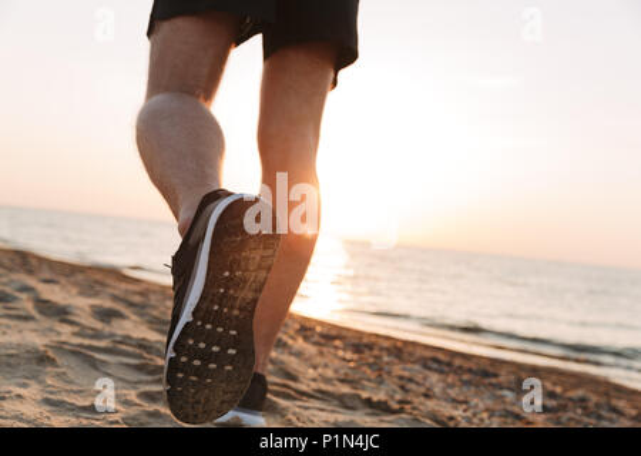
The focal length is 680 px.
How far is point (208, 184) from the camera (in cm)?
82.9
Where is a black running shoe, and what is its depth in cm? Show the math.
Location: (215, 307)
Endpoints: (195, 423), (232, 195)
Size in pixels = √((232 − 195)² + (423 − 195)²) = 231 px
True size ≈ 28.0 cm
Depth = focal length × true size / size in pixels = 680 × 28.0 / 231 = 82.4 cm
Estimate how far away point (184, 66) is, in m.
0.883
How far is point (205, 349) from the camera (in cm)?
81.9
